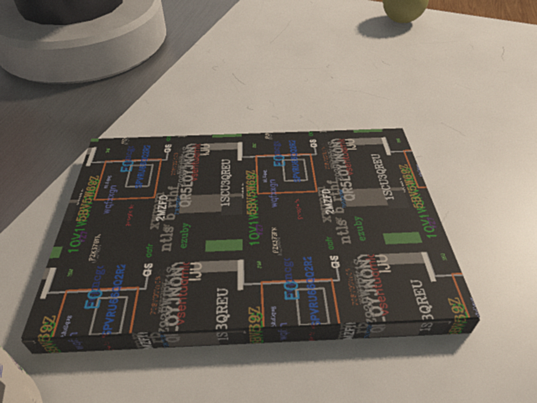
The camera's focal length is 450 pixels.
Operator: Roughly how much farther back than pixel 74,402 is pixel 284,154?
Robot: That's about 8.5 centimeters.
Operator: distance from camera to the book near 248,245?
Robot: I'd say 22.1 centimeters.
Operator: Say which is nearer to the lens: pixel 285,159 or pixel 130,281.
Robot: That's pixel 130,281.
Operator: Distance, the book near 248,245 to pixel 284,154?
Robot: 7.1 centimeters or so.
